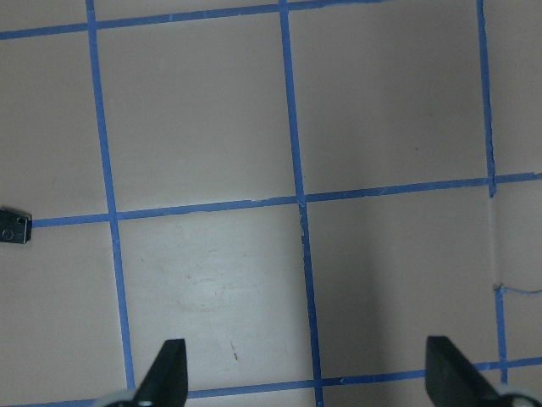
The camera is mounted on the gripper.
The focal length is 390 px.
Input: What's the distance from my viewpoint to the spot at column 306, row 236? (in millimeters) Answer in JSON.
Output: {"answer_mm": 502}
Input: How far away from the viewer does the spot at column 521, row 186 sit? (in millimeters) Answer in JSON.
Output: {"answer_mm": 499}
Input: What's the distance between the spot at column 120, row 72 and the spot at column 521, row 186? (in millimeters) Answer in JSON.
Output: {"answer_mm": 527}
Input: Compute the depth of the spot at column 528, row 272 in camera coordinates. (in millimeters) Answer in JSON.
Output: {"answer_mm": 505}
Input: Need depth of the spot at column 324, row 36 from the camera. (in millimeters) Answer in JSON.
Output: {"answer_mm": 491}
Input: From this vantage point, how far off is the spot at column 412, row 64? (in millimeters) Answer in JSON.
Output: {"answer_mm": 492}
